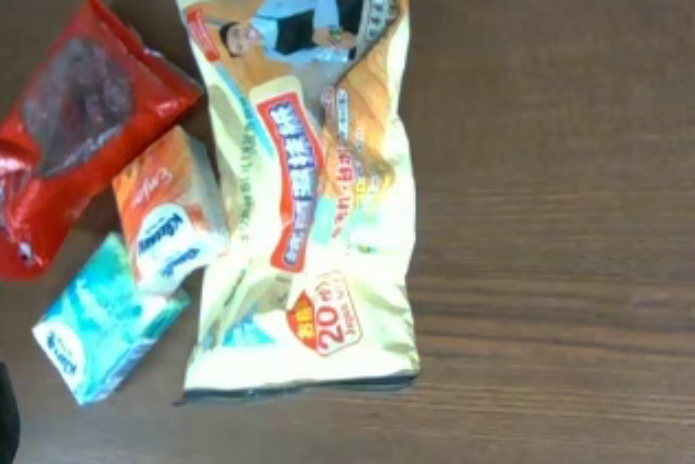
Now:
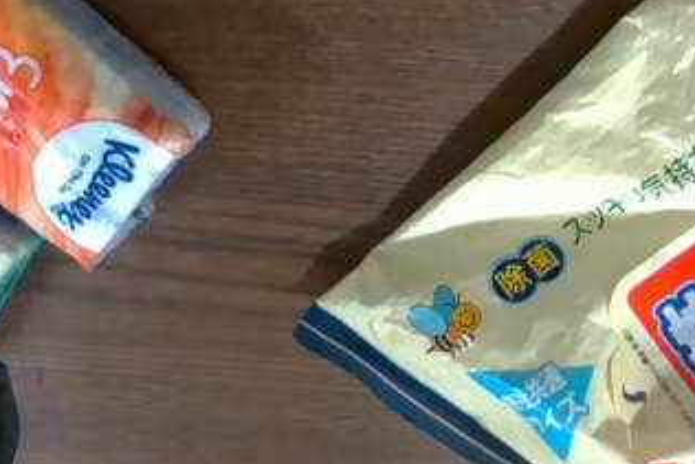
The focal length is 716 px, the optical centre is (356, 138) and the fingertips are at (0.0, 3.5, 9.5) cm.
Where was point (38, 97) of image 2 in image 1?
[163, 189]
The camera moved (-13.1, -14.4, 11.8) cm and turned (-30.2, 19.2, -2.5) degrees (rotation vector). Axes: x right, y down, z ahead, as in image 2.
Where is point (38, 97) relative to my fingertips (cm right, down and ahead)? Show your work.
Match in image 1: (163, 189)
Lens distortion: small
With the camera's turn undone = (163, 189) rotated by (30.2, -19.2, 2.5) degrees = (-179, -265)
Disparity in y = -265 - 97 = -362 px
Pixels from centre = -265 - 138 = -403 px
Depth = (focal length × move down - pixels from centre × move ahead) / disparity = (716 × (-14.4) - (-403) × 11.8) / (-362) = (-10310.4 - (-4755.4)) / (-362) = -5555 / (-362) = 15.3 cm
Right of the camera = (x - centre x) × depth / focal length = (38 - 356) × 15.3 / 716 = -6.8 cm
Down from the camera = (y - centre y) × depth / focal length = (97 - 138) × 15.3 / 716 = -0.9 cm
From the fingertips = (right, down, depth) - fingertips = (-6.8, -0.9, 15.3) - (0.0, 3.5, 9.5) = (-6.8, -4.4, 5.8) cm
Between the fingers? no
